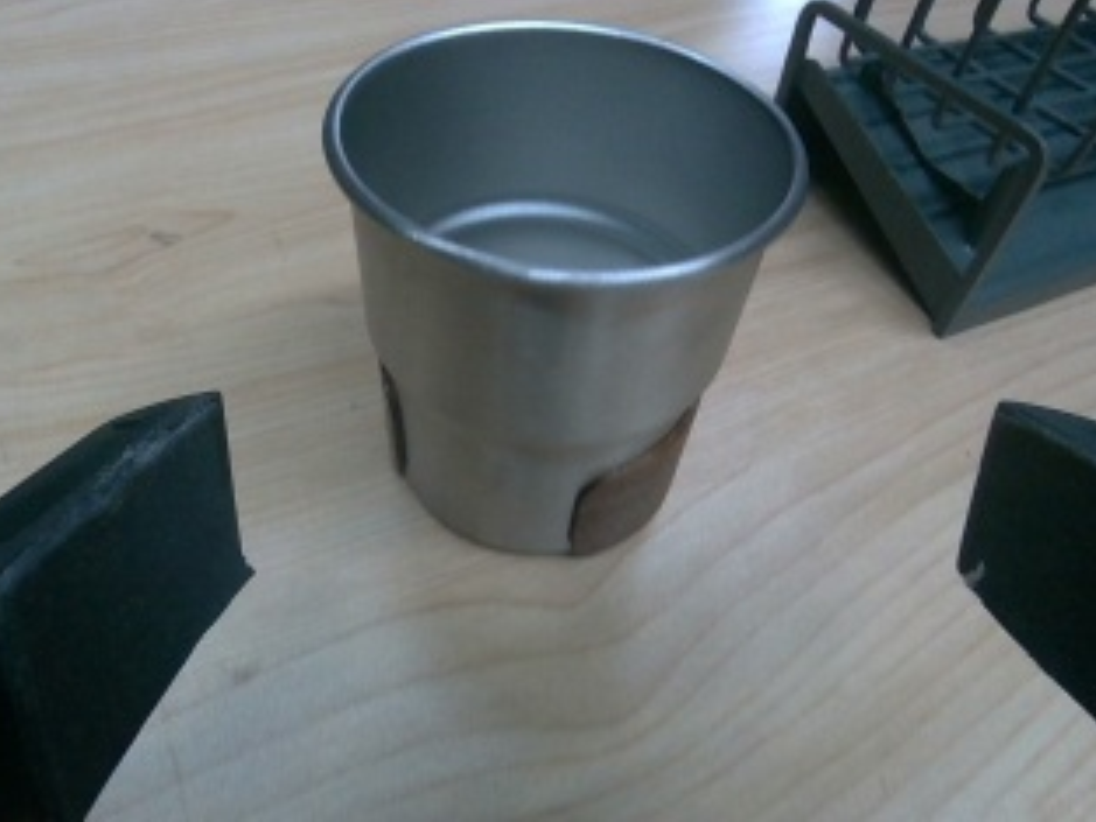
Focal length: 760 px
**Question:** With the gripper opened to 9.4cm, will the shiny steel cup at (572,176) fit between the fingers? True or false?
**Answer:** true

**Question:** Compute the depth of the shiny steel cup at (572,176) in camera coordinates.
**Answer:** roughly 16.9cm

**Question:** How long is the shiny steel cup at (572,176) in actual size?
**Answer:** roughly 10.2cm

